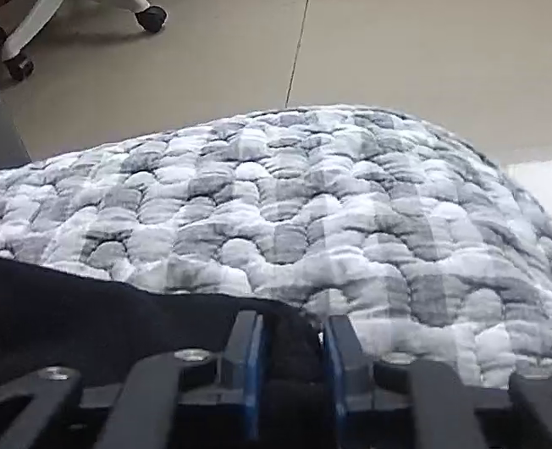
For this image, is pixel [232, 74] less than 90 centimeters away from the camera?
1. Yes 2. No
2
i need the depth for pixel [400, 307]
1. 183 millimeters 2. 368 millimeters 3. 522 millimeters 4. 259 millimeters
1
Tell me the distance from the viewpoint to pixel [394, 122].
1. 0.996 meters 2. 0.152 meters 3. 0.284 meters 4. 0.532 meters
3
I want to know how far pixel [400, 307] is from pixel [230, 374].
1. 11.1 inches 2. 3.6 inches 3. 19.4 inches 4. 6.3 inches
2
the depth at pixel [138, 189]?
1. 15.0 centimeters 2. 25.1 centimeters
2
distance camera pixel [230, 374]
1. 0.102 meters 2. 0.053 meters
1
